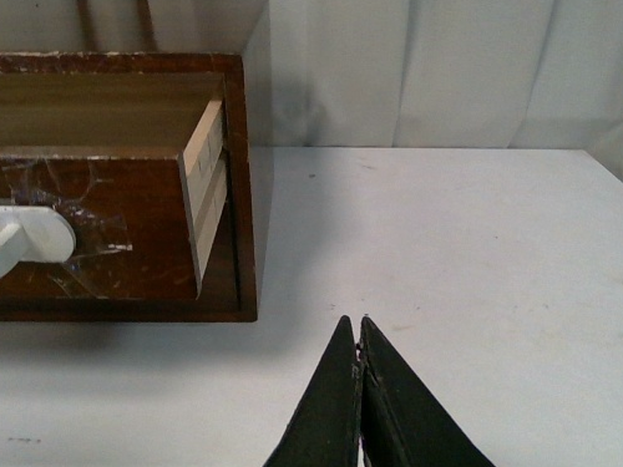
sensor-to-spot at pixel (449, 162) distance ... 644 mm
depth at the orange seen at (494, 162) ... no orange visible
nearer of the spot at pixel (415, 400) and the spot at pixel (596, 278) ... the spot at pixel (415, 400)
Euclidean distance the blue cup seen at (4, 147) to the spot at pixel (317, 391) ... not in frame
